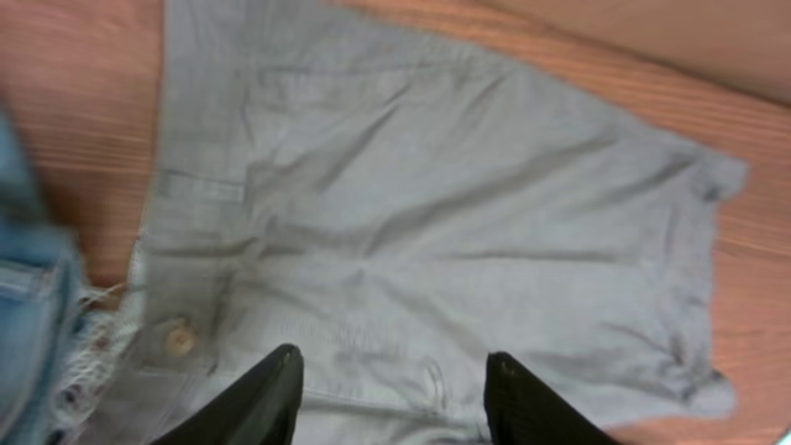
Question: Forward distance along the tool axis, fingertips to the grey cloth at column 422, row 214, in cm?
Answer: 20.1 cm

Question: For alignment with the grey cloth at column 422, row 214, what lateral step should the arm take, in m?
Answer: right: 0.019 m

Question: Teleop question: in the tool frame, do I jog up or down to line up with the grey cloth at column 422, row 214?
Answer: down

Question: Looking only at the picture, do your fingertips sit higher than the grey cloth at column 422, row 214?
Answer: no

